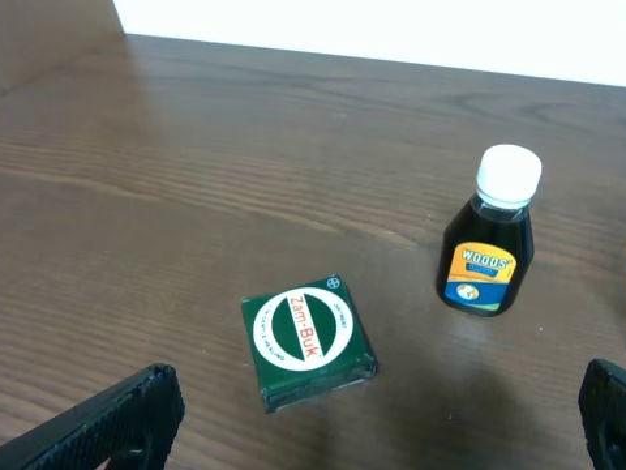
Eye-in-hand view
> Tell me the width of the white cap at pixel x=511, y=163 in the real world. Report lengths in mm.
Approx. 30 millimeters
